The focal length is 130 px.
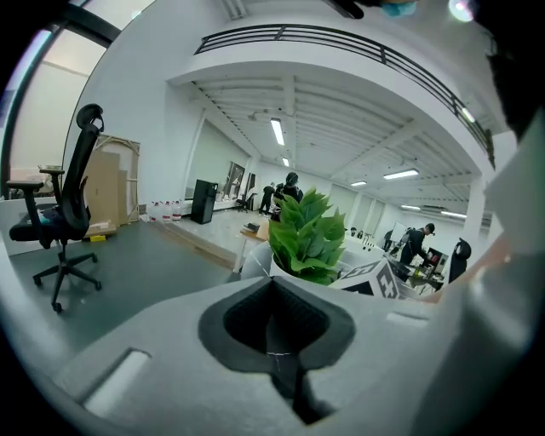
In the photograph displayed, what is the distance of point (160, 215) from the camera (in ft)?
6.58

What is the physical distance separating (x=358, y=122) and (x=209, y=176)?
384.6 cm

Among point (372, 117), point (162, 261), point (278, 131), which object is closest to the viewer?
point (162, 261)

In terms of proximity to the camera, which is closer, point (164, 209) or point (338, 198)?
point (164, 209)

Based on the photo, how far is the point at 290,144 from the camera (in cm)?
375.0

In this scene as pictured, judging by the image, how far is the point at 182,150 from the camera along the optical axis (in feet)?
7.10

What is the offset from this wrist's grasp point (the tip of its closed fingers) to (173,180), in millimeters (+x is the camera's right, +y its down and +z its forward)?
(-2025, -773, 2095)

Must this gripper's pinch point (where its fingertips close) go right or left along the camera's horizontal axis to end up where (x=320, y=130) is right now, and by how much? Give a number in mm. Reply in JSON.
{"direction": "right", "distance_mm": 1084}

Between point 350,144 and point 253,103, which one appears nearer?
point 253,103

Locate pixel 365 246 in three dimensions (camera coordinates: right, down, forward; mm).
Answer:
(2895, 943, 3412)

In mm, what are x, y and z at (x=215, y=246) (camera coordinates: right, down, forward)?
(-898, 481, 1902)

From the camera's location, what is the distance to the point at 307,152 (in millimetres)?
4037

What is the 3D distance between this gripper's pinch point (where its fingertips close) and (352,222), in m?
6.10

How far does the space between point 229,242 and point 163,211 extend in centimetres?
145.2

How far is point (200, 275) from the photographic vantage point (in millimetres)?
1119

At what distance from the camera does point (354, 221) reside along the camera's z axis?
16.639 ft

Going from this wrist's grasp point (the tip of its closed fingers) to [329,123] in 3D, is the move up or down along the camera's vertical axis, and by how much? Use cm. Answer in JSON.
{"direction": "up", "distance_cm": 189.1}

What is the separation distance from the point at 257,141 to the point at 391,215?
6.56 meters

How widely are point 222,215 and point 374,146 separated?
4602mm

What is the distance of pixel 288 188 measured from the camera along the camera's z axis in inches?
83.81

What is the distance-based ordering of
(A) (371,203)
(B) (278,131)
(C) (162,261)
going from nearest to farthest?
(C) (162,261)
(B) (278,131)
(A) (371,203)

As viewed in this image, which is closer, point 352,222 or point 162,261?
point 162,261

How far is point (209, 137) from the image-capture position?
288.1 cm

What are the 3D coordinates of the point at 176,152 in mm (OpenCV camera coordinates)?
(-1883, -1253, 2048)

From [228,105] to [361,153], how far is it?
3449mm

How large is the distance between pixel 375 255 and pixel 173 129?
6.08m

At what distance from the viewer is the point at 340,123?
1.95 metres
